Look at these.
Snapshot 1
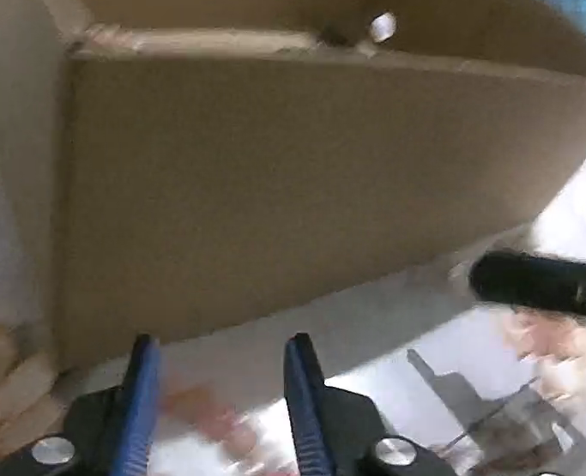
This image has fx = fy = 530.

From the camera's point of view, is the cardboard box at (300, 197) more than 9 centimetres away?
yes

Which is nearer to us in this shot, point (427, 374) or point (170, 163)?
point (170, 163)

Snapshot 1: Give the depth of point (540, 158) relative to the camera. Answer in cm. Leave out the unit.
23.6

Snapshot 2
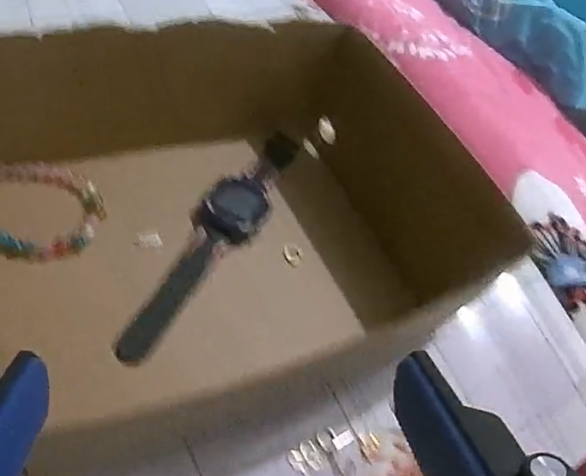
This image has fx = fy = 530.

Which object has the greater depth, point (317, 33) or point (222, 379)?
point (317, 33)

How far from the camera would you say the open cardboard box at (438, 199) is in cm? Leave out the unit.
35.8

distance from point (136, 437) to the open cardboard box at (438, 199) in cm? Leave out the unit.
25.3

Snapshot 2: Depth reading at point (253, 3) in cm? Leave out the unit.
57.4

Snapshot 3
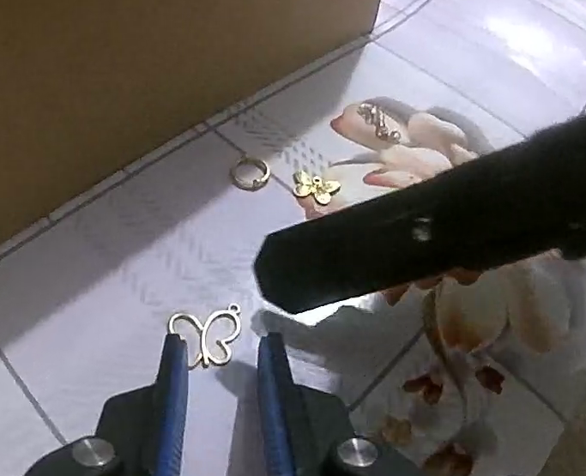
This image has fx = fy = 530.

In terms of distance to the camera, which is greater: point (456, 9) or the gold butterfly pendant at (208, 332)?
point (456, 9)

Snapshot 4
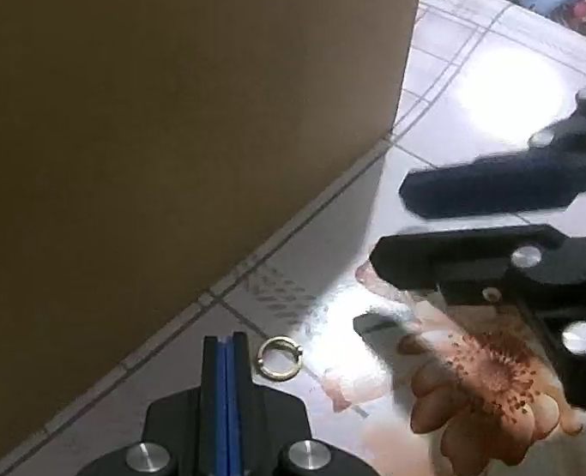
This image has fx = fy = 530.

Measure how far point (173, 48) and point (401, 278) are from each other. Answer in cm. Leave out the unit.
8.9

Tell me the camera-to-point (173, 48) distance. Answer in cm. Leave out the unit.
8.8

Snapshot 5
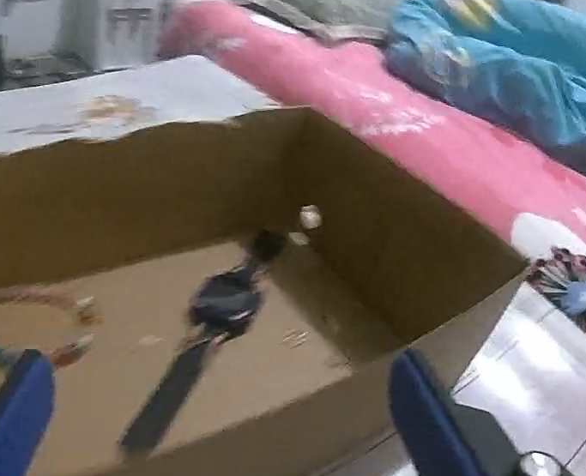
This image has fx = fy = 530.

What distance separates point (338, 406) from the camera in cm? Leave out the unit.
21.9

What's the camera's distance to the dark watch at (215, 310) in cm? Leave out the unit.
34.9

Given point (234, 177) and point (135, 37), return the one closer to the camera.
point (234, 177)

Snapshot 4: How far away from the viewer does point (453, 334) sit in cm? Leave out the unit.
15.5

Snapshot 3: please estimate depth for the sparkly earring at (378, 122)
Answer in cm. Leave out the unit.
19.6

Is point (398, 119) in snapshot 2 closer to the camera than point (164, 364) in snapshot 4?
no

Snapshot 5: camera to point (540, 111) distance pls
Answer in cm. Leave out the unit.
71.1

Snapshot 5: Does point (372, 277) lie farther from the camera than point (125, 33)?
no

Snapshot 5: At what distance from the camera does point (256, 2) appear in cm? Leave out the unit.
93.9

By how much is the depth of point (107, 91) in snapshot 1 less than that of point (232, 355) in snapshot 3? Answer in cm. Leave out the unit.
3.5

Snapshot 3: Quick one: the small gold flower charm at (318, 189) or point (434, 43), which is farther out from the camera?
point (434, 43)

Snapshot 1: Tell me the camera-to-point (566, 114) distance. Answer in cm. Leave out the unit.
21.2

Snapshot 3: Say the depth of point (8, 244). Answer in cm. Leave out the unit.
14.0

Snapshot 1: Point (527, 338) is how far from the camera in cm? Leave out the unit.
24.9

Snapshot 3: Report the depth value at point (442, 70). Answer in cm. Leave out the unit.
22.5

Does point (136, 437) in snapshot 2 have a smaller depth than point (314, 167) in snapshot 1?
no

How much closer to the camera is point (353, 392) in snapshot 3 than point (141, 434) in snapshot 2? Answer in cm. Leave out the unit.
6.5

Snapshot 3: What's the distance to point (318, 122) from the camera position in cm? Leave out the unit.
19.1

